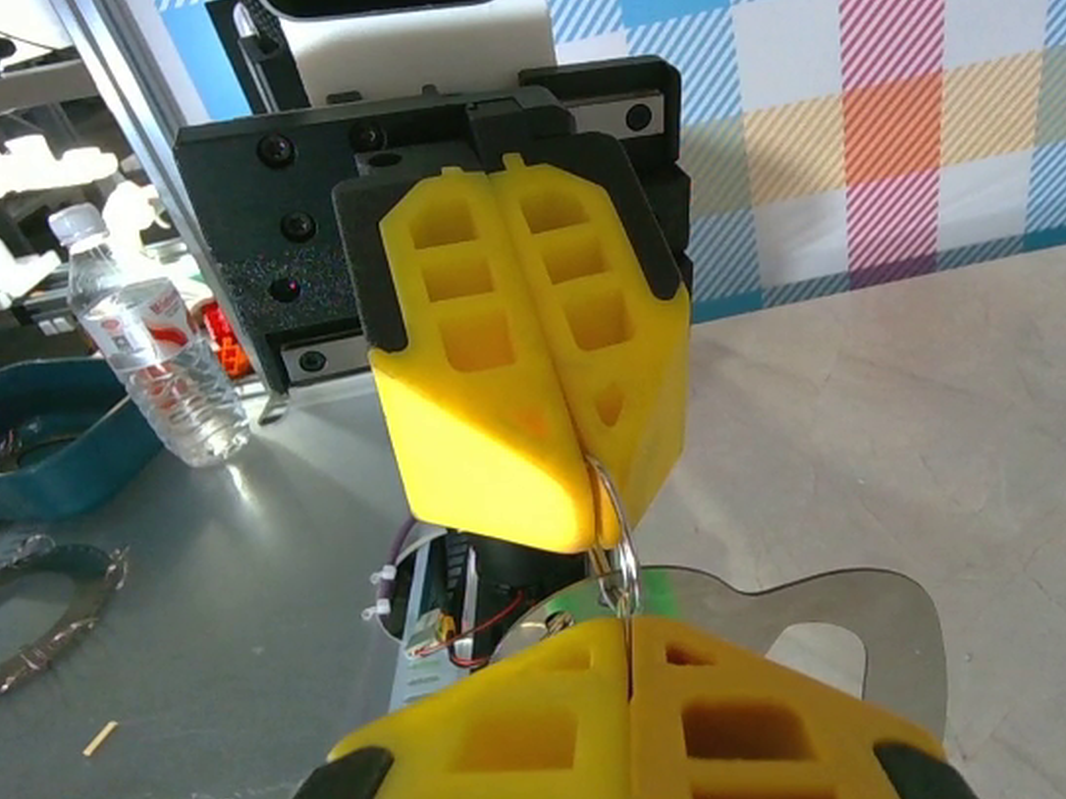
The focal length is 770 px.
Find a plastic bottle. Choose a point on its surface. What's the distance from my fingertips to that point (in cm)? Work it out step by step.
Where the fingertips would meet: at (629, 664), depth ≈ 9.3 cm
Plastic bottle: at (130, 311), depth ≈ 58.8 cm
Ahead = object depth - fingertip depth = 58.8 - 9.3 = 49.5 cm
Right of the fingertips ≈ -37.5 cm
Down from the fingertips ≈ -8.3 cm
Straight-line distance = √(ahead² + right² + down²) = √(49.5² + (-37.5)² + (-8.3)²) = 62.7 cm
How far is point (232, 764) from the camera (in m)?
0.420
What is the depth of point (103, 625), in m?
0.528
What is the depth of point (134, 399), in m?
0.630
